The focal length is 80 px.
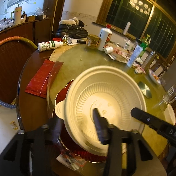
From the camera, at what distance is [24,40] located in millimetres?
672

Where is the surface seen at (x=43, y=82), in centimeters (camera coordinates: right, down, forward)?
(-14.2, -1.7, 24.4)

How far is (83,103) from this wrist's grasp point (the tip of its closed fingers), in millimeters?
18

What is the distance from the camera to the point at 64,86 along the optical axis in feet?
0.906

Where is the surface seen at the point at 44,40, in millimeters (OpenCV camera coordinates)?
(-740, -845, 1156)

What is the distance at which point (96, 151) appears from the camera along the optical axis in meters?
0.080

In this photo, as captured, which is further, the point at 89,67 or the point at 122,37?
the point at 122,37

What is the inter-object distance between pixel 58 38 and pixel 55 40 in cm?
3.7

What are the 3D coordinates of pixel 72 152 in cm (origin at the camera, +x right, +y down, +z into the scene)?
(-2.0, 10.1, 10.1)

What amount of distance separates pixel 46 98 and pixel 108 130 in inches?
8.44

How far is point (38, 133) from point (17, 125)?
104.5 centimetres

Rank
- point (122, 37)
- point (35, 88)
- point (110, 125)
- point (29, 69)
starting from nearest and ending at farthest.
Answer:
point (110, 125) < point (35, 88) < point (29, 69) < point (122, 37)

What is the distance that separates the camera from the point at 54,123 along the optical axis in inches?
3.22

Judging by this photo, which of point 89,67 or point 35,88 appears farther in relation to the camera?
point 89,67

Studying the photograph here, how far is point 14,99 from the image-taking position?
83.8cm

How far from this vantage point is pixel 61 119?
0.298ft

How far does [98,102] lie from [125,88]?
2.47 inches

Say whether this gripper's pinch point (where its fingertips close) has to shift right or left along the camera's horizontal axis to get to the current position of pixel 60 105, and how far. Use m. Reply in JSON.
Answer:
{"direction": "left", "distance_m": 0.018}

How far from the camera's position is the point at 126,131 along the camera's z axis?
7.7cm

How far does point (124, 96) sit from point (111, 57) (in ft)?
1.297

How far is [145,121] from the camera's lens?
0.359ft

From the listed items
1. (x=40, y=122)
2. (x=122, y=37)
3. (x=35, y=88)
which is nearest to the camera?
(x=40, y=122)

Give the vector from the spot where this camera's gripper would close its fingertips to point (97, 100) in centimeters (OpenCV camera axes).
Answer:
(3.3, -1.2, 2.4)

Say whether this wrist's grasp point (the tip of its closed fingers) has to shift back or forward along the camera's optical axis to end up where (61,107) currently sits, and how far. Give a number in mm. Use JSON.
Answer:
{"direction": "back", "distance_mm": 33}

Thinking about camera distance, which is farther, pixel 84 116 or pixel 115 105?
pixel 115 105

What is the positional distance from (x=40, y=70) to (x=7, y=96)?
0.984 metres

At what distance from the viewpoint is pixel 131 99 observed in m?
0.154
